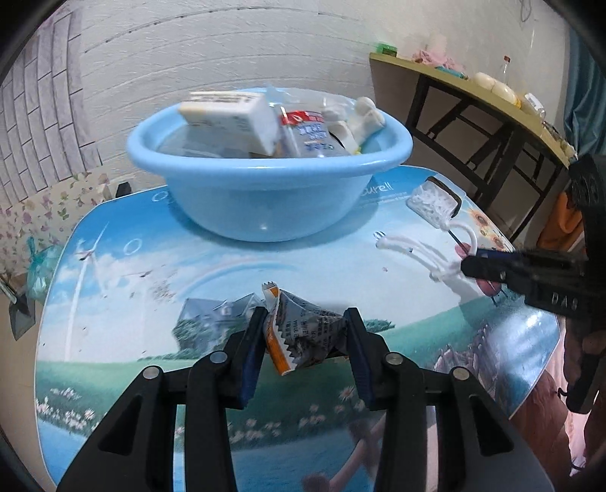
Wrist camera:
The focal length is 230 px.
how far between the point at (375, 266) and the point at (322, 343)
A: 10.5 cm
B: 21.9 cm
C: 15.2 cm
A
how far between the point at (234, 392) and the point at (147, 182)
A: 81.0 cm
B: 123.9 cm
A
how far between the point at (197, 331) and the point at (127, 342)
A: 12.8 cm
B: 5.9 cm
B
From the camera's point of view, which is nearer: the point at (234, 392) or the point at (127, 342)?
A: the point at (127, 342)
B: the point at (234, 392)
B
